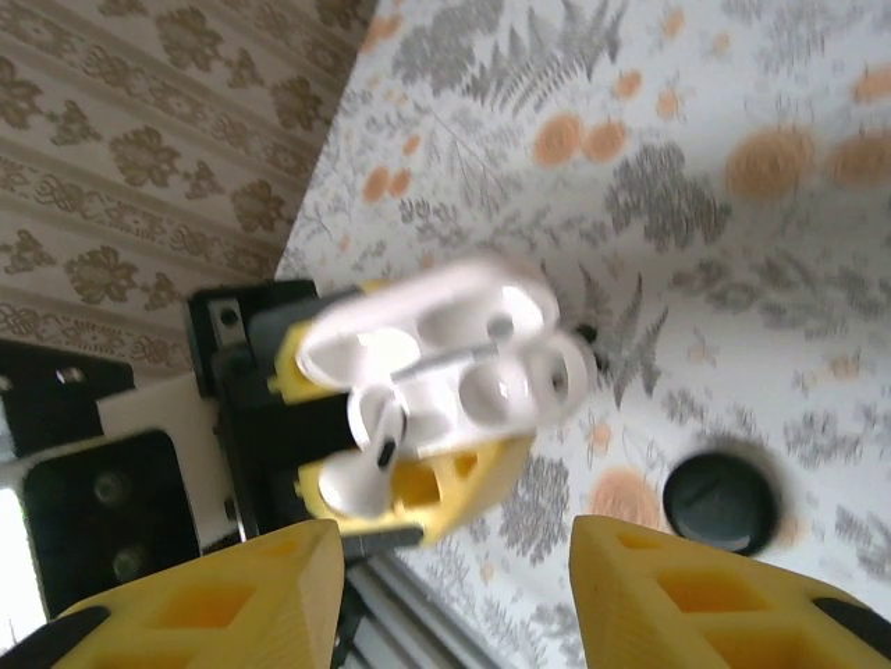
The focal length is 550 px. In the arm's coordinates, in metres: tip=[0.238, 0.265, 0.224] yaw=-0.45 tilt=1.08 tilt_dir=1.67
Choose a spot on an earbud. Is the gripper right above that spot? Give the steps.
Earbud: pixel (357, 477)
Where the gripper would land: (793, 552)
Gap right in the image: about -0.034 m
Gap up in the image: about 0.015 m
Image right, in the arm's axes = (cos(yaw), sin(yaw)) = (cos(-0.45), sin(-0.45)) = (0.900, -0.435)
Image up, in the arm's axes = (-sin(yaw), cos(yaw)) = (0.435, 0.900)
Move = gap right * image right + gap up * image up = -0.034 * (0.900, -0.435) + 0.015 * (0.435, 0.900) = (-0.024, 0.028) m
New position = tip + move = (0.238, 0.265) + (-0.024, 0.028) = (0.214, 0.293) m
Length of the move = sqrt((-0.024)^2 + 0.028^2) = 0.037 m
Lined up (within 0.02 m)? 0.037 >= 0.02, so no
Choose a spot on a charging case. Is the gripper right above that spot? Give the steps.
Charging case: pixel (460, 342)
Where the gripper would land: (793, 552)
Gap right in the image: about -0.004 m
Gap up in the image: about 0.040 m
Image right, in the arm's axes = (cos(yaw), sin(yaw)) = (cos(-0.45), sin(-0.45)) = (0.900, -0.435)
Image up, in the arm's axes = (-sin(yaw), cos(yaw)) = (0.435, 0.900)
Move = gap right * image right + gap up * image up = -0.004 * (0.900, -0.435) + 0.040 * (0.435, 0.900) = (0.014, 0.038) m
New position = tip + move = (0.238, 0.265) + (0.014, 0.038) = (0.252, 0.303) m
Length of the move = sqrt(0.014^2 + 0.038^2) = 0.040 m
Lined up (within 0.02 m)? 0.040 >= 0.02, so no
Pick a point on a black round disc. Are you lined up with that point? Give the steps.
Black round disc: pixel (719, 502)
Where the gripper would land: (793, 552)
Gap right in the image: about -0.021 m
Gap up in the image: about 0.021 m
Image right, in the arm's axes = (cos(yaw), sin(yaw)) = (cos(-0.45), sin(-0.45)) = (0.900, -0.435)
Image up, in the arm's axes = (-sin(yaw), cos(yaw)) = (0.435, 0.900)
Move = gap right * image right + gap up * image up = -0.021 * (0.900, -0.435) + 0.021 * (0.435, 0.900) = (-0.010, 0.028) m
New position = tip + move = (0.238, 0.265) + (-0.010, 0.028) = (0.228, 0.293) m
Length of the move = sqrt((-0.010)^2 + 0.028^2) = 0.030 m
Lined up (within 0.02 m)? 0.030 >= 0.02, so no
